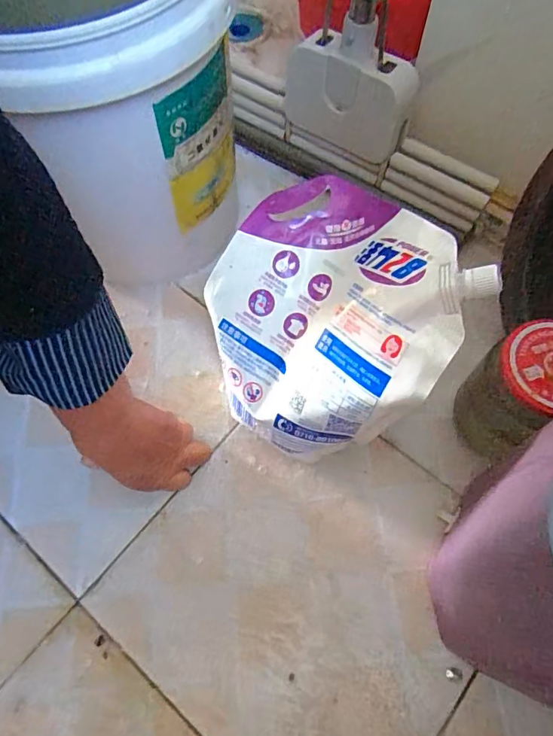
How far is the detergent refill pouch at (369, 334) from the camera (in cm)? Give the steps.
Endpoints: (407, 209), (255, 434)
Actual span ≈ 23.4 cm
Apparent span = √((407 - 255)² + (434 - 209)²) = 272 px
Focal length ≈ 480 px
Depth = focal length · actual span / apparent span = 480 · 23.4 / 272 = 41.3 cm
